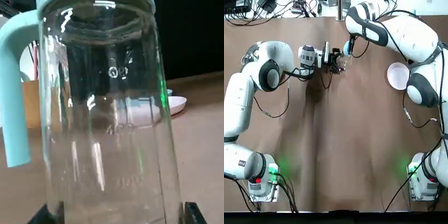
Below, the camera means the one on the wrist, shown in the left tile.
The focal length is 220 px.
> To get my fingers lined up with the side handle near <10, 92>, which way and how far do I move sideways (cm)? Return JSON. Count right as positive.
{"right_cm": -8.1}
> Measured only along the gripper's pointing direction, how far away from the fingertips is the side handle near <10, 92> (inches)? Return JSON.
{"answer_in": 0.3}
